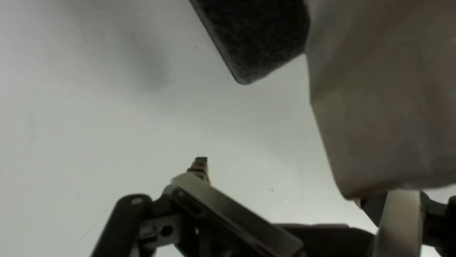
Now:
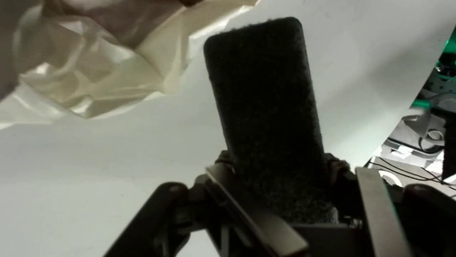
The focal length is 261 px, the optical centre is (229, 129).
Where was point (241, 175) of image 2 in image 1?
moved
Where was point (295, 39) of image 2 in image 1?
moved
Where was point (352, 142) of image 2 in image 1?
out of view
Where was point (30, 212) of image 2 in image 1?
[147, 164]
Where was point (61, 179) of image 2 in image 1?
[213, 133]
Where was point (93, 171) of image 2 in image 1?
[257, 138]
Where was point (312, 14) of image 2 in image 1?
out of view
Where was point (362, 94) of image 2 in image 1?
out of view
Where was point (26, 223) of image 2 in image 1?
[132, 179]
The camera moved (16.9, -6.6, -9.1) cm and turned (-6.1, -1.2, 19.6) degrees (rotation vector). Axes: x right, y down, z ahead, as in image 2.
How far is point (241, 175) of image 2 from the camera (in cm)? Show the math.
Same point in image 1: it moved, so can't triangulate
Depth ~ 13.9 cm
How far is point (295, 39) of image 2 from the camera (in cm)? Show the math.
Same point in image 1: it moved, so can't triangulate
Depth ~ 12.7 cm
